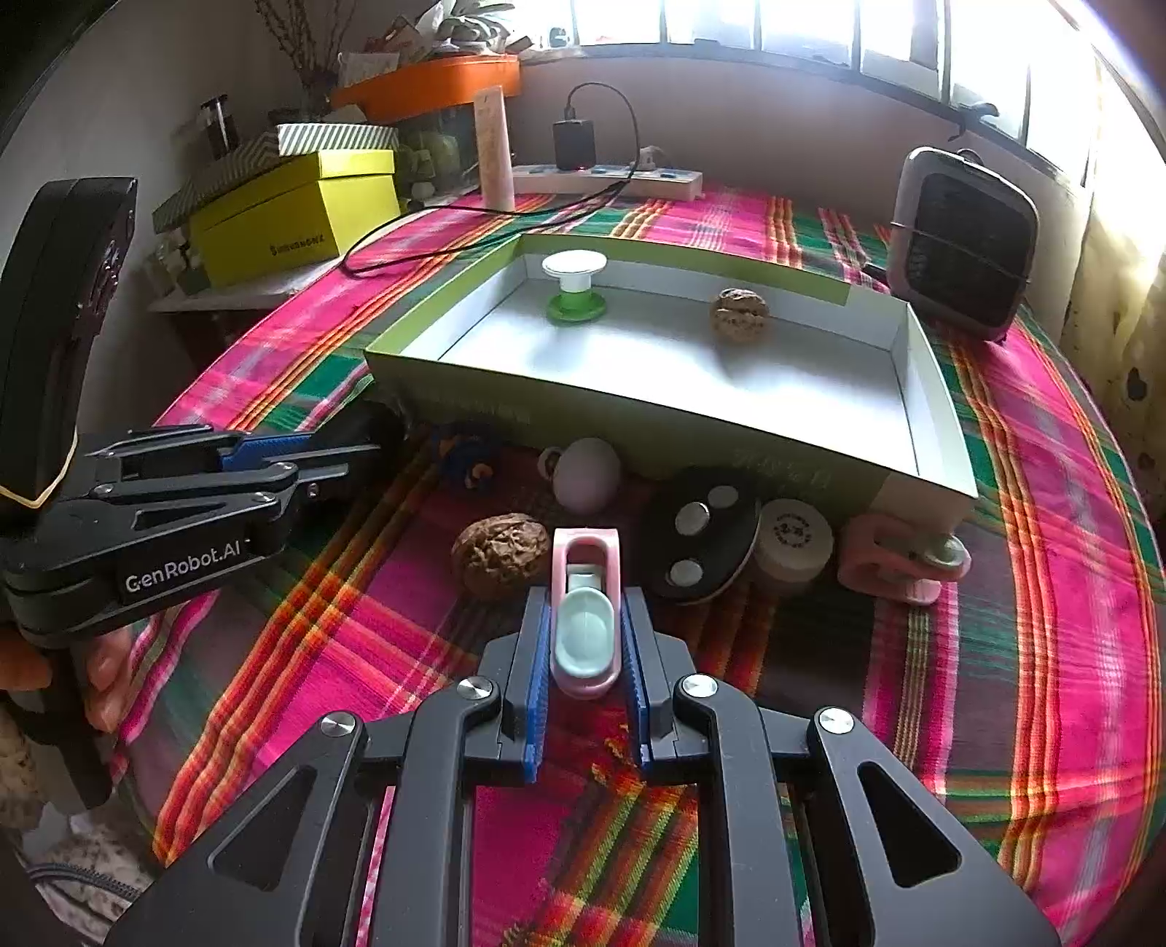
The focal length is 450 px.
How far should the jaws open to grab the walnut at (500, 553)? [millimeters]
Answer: roughly 30 millimeters
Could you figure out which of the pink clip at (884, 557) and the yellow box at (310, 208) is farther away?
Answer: the yellow box
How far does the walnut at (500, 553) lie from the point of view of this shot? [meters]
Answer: roughly 0.123 meters
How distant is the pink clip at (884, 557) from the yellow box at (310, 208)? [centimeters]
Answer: roughly 54.6 centimeters
